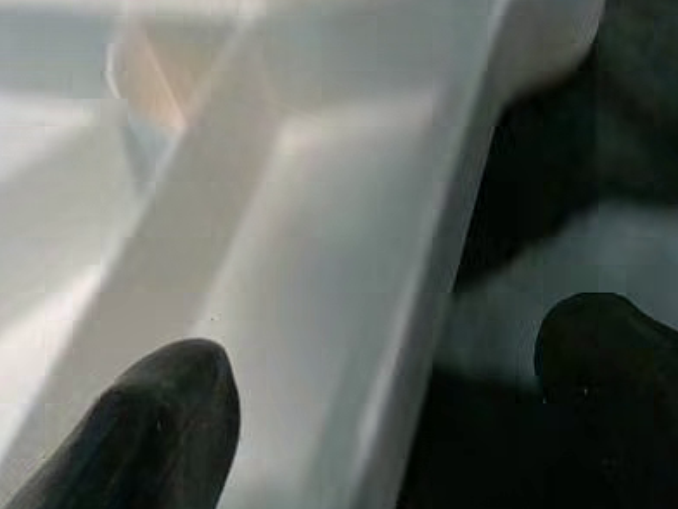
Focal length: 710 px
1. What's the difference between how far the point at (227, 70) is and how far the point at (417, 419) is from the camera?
That's about 3.7 cm.
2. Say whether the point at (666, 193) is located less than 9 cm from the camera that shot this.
No
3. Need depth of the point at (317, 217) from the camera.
Depth: 16.8 cm.
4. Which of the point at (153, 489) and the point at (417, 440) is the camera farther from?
The point at (417, 440) is further away.
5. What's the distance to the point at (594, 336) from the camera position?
It's about 9.0 cm away.
